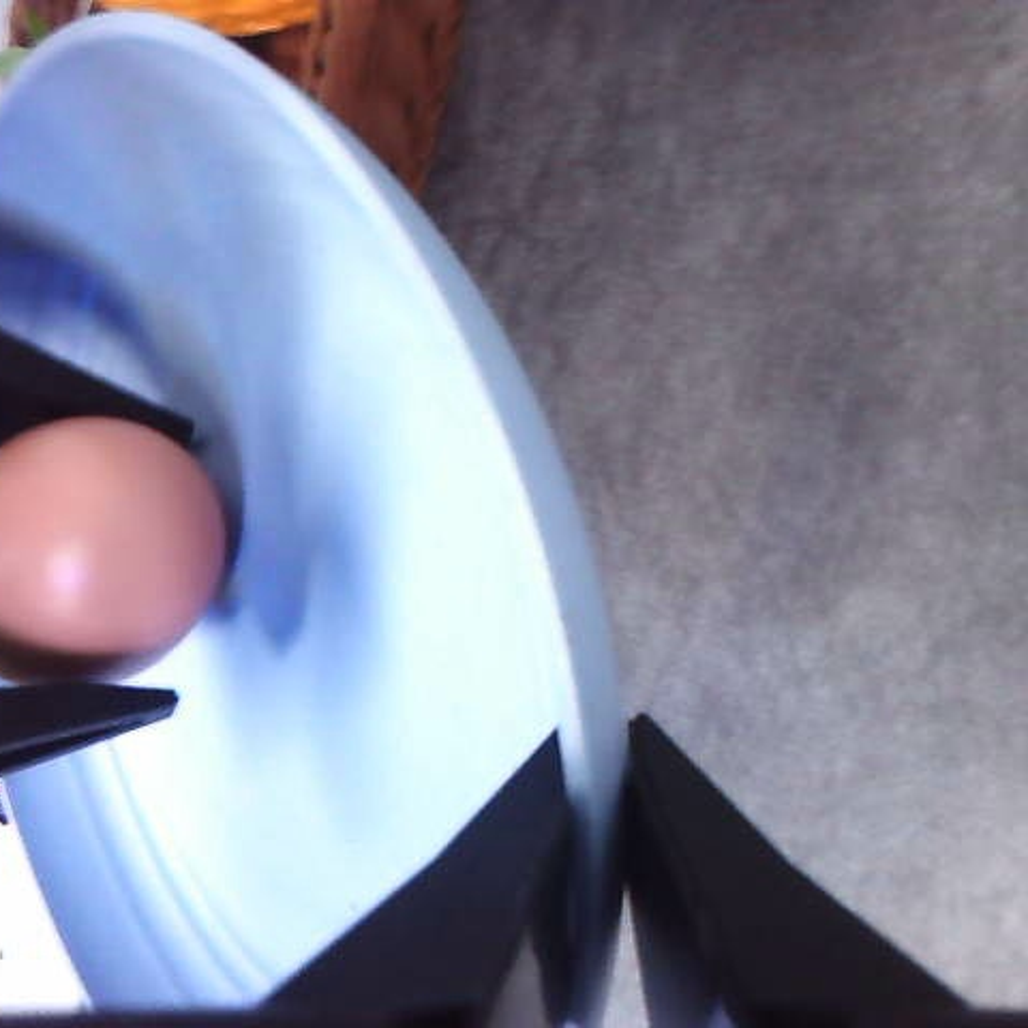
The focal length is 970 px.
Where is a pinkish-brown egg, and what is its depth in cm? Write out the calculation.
Position in the image: (82, 545)
Endpoints: (71, 418), (89, 674)
Size in pixels = sqrt((89 - 71)**2 + (674 - 418)**2) = 257 px
True size ~ 4.2 cm
Depth = focal length * true size / size in pixels = 970 * 4.2 / 257 = 15.9 cm
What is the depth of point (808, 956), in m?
0.07
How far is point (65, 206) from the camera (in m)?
0.17
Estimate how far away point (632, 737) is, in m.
0.12
